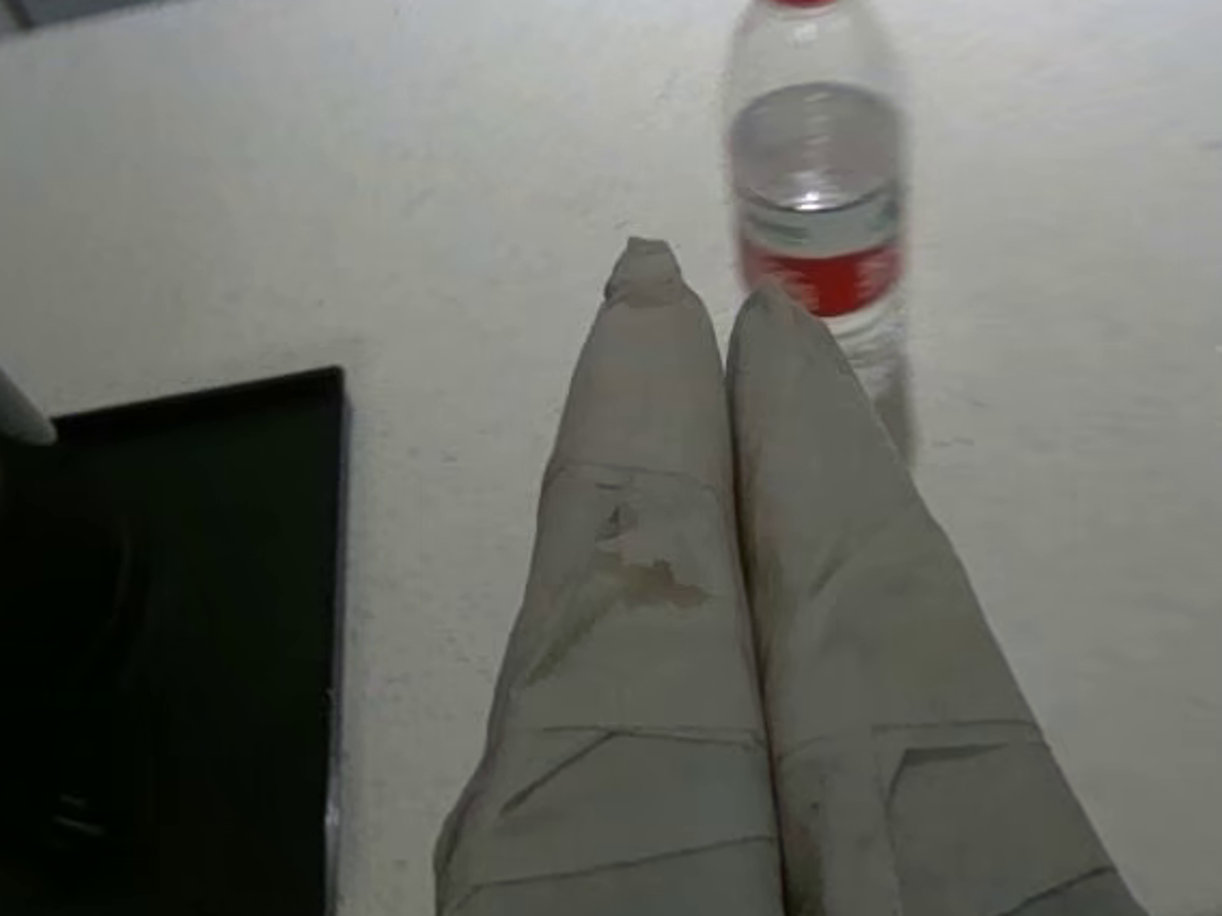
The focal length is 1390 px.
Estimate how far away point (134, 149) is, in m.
0.70
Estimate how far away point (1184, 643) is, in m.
0.46
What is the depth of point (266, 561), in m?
0.54
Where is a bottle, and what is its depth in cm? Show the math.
Location: (817, 126)
Edge pixels: (727, 147), (901, 147)
Apparent span = 901 - 727 = 174 px
Actual span ~ 5.6 cm
Depth = focal length * actual span / apparent span = 1390 * 5.6 / 174 = 44.7 cm
